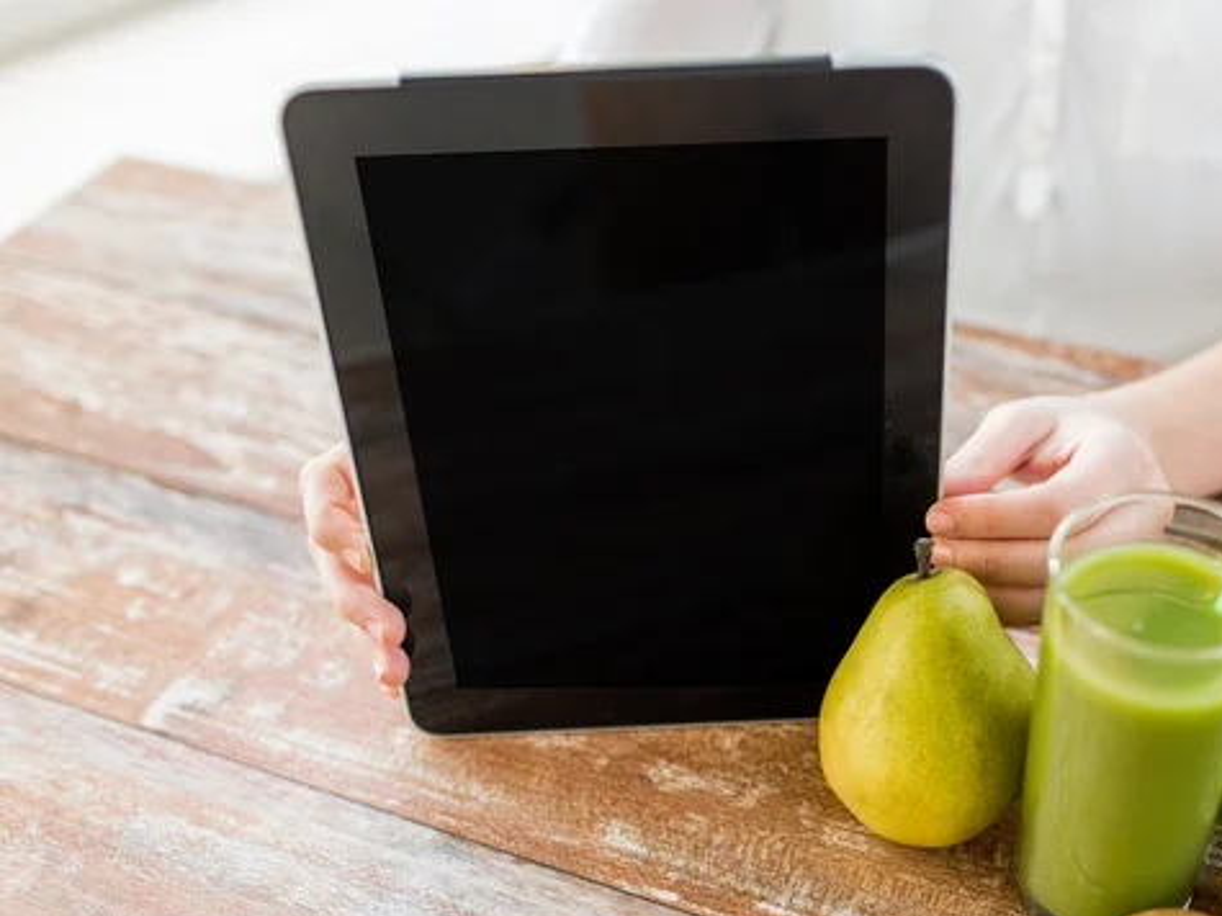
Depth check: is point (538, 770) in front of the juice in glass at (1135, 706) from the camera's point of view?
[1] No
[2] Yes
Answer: [1] No
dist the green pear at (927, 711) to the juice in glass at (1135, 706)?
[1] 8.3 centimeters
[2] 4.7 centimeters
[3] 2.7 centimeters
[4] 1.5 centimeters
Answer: [1] 8.3 centimeters
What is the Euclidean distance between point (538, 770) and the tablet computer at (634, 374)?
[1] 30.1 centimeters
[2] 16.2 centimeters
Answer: [2] 16.2 centimeters
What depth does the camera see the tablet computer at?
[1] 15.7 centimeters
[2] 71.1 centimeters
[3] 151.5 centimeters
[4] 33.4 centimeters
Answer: [2] 71.1 centimeters
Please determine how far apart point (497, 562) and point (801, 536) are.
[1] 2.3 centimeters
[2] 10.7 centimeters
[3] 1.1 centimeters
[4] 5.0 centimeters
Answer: [2] 10.7 centimeters
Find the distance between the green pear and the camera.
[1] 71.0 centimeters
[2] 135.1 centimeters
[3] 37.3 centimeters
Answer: [1] 71.0 centimeters
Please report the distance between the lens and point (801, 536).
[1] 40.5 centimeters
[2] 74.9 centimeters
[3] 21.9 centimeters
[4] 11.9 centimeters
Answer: [2] 74.9 centimeters
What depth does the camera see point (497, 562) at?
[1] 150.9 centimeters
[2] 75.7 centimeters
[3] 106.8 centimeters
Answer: [2] 75.7 centimeters
